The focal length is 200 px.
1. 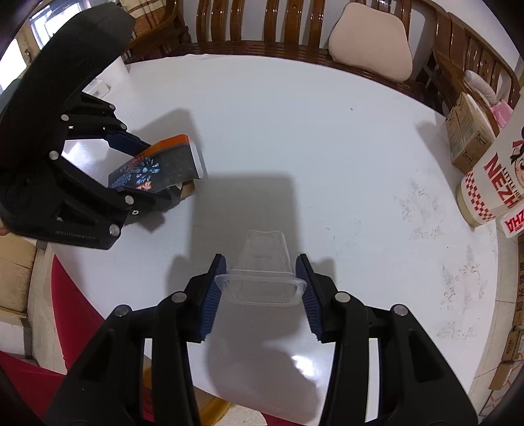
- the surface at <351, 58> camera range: 654 mm
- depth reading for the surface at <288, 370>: 121 mm
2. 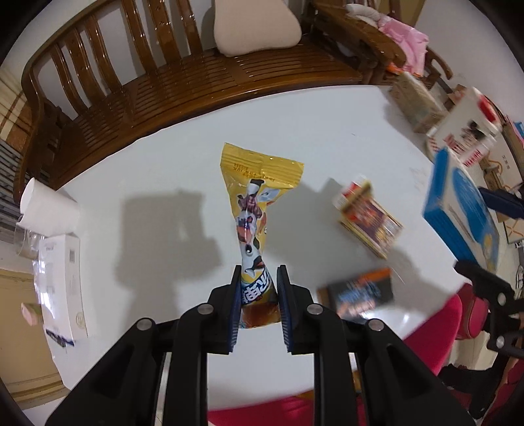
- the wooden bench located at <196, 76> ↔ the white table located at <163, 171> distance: 650 mm
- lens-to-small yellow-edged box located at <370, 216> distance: 243 mm
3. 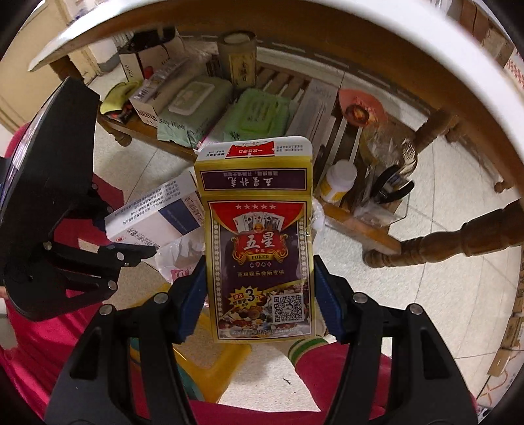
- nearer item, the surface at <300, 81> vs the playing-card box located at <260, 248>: The playing-card box located at <260, 248>
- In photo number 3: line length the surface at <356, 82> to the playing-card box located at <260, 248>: 941 mm
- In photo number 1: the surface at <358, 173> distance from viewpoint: 188 mm
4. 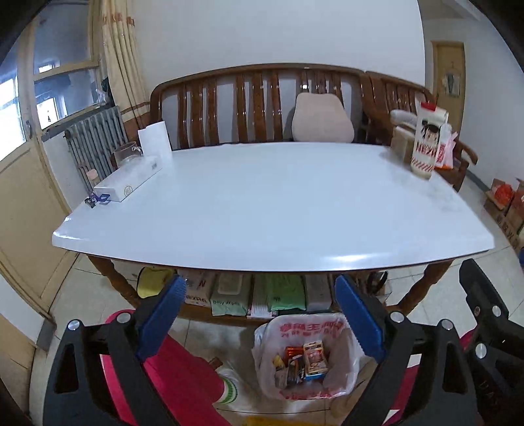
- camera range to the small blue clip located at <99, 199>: 402 mm
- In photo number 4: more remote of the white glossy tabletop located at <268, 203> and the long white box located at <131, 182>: The long white box
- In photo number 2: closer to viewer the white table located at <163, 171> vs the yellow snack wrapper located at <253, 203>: The yellow snack wrapper
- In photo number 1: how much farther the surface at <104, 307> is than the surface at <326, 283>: 58 mm
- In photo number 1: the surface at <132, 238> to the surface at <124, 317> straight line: 139 mm
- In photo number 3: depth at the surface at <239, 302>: 98 mm
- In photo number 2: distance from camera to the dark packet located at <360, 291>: 212 mm
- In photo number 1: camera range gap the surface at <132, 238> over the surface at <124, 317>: 115 mm
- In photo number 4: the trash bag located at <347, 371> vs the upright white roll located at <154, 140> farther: The upright white roll
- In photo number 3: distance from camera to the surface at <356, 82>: 699 mm
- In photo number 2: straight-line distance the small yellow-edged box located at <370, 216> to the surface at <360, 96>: 279 mm
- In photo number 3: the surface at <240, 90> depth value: 397 mm
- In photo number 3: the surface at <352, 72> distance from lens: 720 mm
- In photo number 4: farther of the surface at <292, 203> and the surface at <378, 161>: The surface at <378, 161>
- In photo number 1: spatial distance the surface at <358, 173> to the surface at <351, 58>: 857 mm
